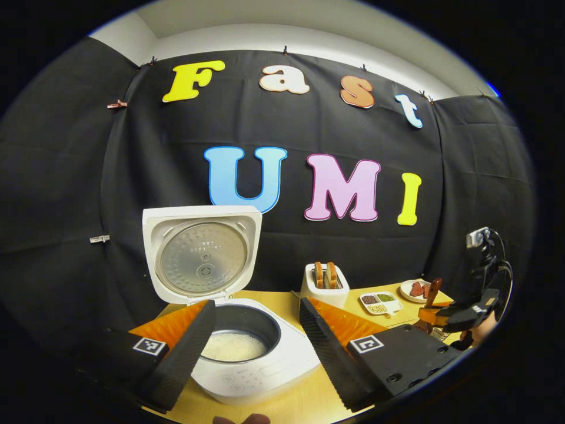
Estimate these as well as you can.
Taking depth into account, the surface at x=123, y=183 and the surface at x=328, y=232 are 93.9cm apart.
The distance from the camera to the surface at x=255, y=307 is 39.5cm.
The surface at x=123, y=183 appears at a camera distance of 60.6cm.
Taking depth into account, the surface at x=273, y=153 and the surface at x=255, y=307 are 60.8cm apart.
